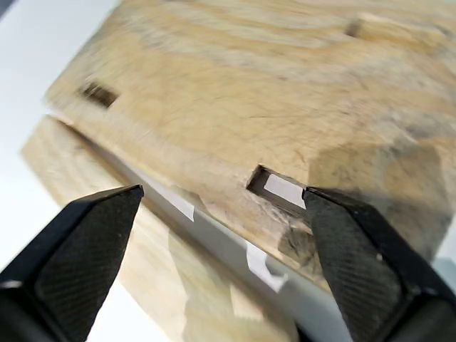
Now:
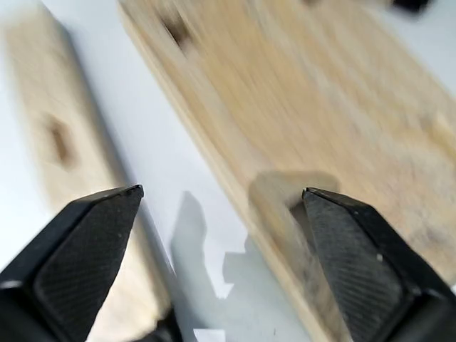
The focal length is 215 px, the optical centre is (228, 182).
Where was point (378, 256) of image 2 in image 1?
on the gripper
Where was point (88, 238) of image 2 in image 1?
on the gripper
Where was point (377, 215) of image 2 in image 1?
on the gripper
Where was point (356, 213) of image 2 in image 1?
on the gripper
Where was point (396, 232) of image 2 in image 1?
on the gripper
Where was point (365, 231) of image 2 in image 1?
on the gripper
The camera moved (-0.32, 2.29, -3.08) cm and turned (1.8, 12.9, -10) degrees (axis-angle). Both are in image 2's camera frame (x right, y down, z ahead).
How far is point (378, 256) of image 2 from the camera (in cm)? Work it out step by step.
Match in image 1: it moves with the camera, so can't triangulate
Estimated depth ≈ 5.5 cm
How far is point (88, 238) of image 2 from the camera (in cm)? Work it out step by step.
Match in image 1: it moves with the camera, so can't triangulate
Estimated depth ≈ 6.5 cm
